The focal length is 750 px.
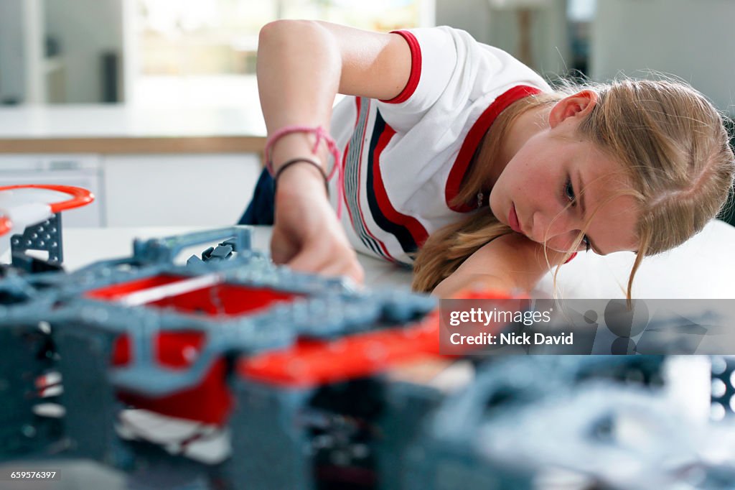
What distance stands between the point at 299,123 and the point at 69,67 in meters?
2.34

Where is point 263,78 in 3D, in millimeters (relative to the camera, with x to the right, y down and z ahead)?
(-95, -152, 689)

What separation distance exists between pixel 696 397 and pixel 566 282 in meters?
0.43

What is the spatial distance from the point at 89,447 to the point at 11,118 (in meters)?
1.99

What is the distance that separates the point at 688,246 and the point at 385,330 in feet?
2.99

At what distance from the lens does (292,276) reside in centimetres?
41

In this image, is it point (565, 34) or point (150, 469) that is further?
point (565, 34)

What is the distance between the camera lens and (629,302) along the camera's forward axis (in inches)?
29.5

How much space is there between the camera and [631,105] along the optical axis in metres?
0.78

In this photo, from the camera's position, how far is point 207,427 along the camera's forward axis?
37 cm

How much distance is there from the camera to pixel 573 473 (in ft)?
0.86

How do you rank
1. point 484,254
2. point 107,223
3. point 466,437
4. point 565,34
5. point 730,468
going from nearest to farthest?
point 466,437, point 730,468, point 484,254, point 107,223, point 565,34

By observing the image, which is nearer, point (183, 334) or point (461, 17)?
point (183, 334)

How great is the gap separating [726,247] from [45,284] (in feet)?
3.36

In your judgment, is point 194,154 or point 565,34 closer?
point 194,154

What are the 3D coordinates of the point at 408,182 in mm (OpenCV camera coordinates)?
(53, -81, 972)

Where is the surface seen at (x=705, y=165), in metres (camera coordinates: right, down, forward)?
(0.36, -0.08, 0.80)

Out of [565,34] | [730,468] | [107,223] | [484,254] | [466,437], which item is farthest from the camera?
[565,34]

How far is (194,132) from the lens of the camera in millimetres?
1745

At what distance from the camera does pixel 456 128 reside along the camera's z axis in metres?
0.96

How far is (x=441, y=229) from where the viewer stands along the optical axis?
96cm

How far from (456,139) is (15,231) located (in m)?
0.56

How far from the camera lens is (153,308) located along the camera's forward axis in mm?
394
